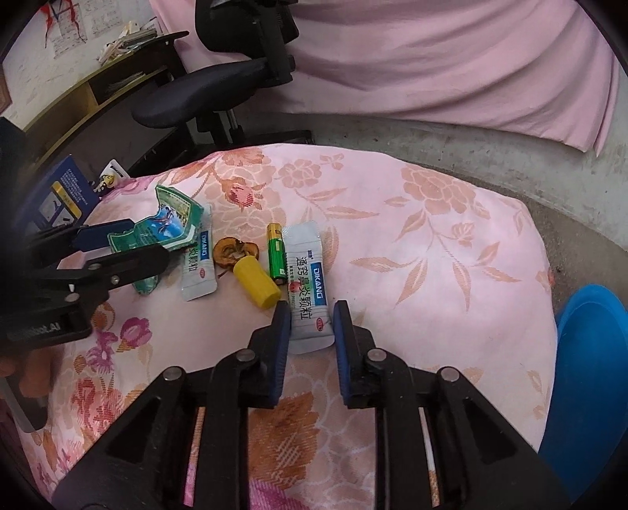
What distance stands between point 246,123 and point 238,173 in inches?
43.05

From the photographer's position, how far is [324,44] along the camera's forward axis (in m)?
0.607

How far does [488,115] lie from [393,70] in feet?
1.229

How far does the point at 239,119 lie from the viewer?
1.064 meters

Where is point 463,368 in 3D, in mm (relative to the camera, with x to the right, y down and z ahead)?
(77, 59, 91)

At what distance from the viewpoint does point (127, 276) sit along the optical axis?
0.103m

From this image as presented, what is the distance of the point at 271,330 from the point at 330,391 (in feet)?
0.134

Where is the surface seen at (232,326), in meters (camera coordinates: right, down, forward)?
(-0.041, 0.041, 0.120)

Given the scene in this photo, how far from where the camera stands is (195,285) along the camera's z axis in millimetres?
135

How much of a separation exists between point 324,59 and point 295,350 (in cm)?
90.5

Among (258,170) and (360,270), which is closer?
(360,270)

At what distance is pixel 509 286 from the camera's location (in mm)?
112

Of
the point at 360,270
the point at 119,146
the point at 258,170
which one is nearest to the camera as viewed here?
the point at 360,270

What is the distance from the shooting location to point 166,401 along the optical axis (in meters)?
0.052

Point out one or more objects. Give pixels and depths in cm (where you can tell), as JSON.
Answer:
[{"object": "green battery", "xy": [276, 253], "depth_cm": 14.7}, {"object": "white sachet", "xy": [308, 290], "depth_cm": 13.1}, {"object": "pink floral cloth", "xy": [432, 251], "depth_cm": 13.8}, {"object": "blue bin", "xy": [589, 377]}, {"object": "yellow cap", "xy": [256, 281], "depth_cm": 13.1}, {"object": "dried brown fruit ring", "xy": [236, 251]}]

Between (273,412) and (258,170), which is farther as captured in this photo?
(258,170)

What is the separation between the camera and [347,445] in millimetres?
77

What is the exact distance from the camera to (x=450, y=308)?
11.4 cm
